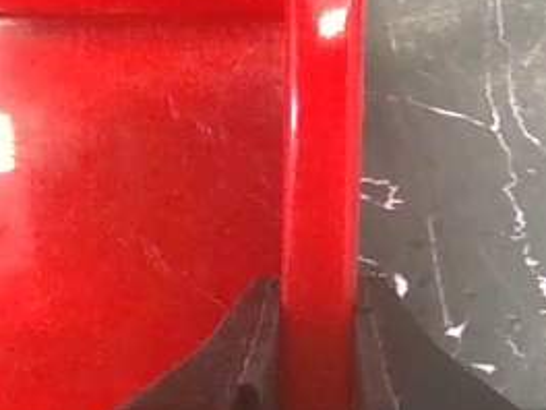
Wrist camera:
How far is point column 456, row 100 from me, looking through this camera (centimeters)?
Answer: ~19.9 cm
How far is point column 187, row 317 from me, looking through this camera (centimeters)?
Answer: ~20.8 cm
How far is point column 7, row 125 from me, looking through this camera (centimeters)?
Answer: ~20.8 cm
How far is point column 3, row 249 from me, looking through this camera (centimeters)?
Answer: ~21.3 cm
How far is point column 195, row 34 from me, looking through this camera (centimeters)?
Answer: ~19.7 cm
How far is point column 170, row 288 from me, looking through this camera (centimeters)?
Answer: ~20.8 cm
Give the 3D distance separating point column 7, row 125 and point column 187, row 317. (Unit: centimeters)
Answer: ~6.0 cm
